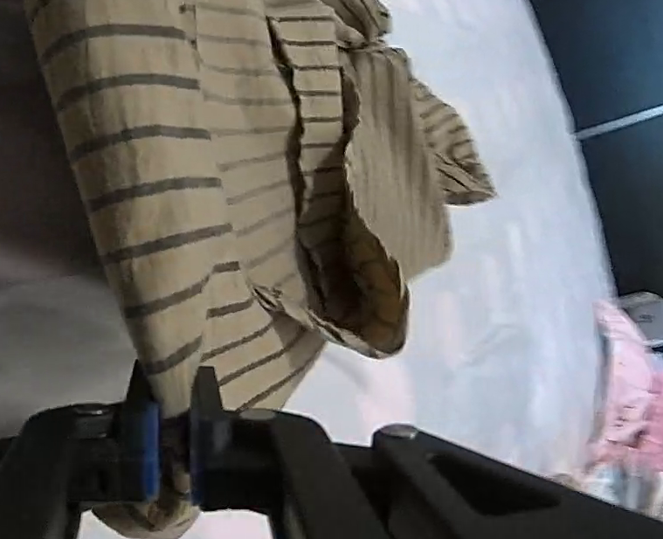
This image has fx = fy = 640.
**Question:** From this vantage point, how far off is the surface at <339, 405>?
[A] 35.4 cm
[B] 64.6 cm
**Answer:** A

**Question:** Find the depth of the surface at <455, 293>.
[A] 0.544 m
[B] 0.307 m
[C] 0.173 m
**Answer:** A

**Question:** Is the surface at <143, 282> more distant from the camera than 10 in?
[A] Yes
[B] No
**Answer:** B

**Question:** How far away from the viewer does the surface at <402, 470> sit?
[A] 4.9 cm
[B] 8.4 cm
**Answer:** B

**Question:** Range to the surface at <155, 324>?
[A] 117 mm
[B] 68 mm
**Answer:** A

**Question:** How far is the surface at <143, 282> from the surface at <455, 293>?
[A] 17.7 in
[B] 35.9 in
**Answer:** A

